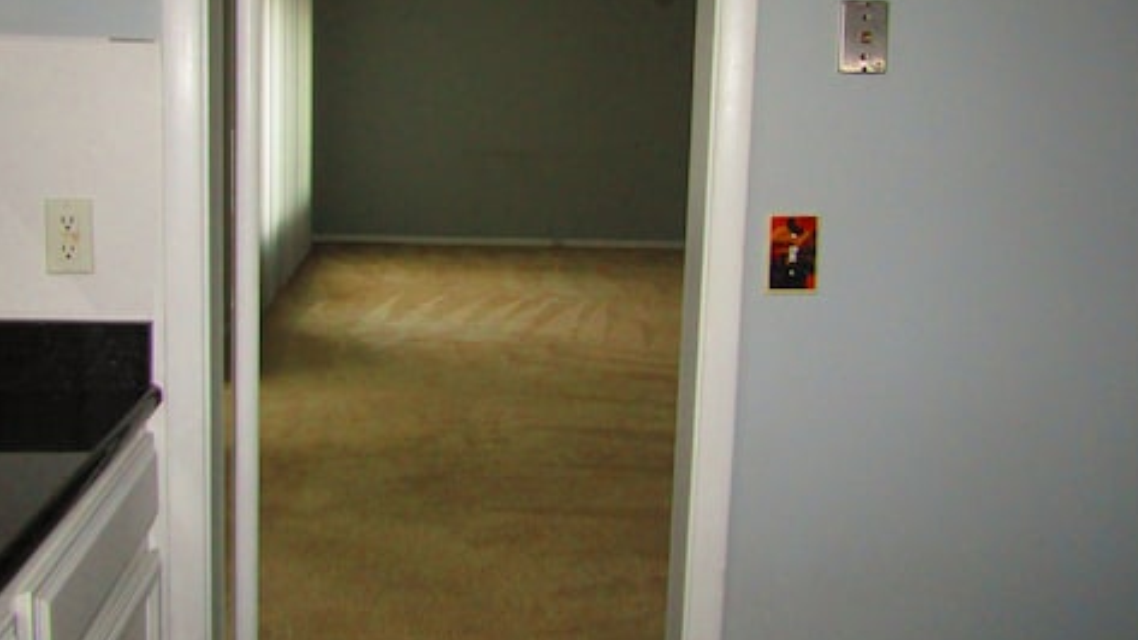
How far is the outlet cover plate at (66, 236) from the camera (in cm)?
160.4
